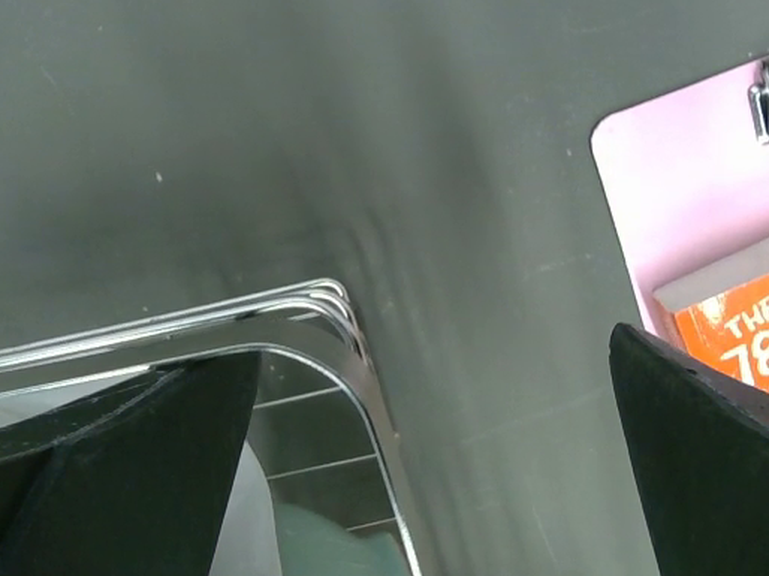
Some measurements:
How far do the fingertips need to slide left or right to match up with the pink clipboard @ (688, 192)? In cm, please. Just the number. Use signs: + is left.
-9.4
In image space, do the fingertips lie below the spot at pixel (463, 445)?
no
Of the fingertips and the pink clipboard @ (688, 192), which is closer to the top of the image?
the pink clipboard @ (688, 192)
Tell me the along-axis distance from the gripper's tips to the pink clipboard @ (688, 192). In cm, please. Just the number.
7.8
